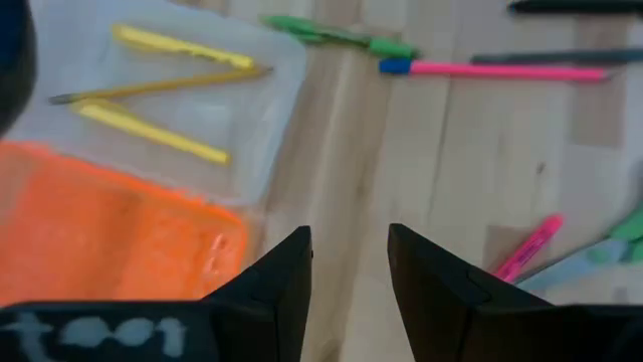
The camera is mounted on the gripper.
| the pink highlighter @ <507, 272> depth | 23 centimeters |
| left-right and up-down from the tool axis to the pink pencil @ <392, 65> | right 4 centimeters / up 6 centimeters |
| side shift to align with the yellow pen @ <98, 110> | left 20 centimeters |
| claw alignment to the pink highlighter @ <507, 272> | right 12 centimeters / down 8 centimeters |
| gripper-frame vertical shift to the yellow pen @ <98, 110> | up 2 centimeters |
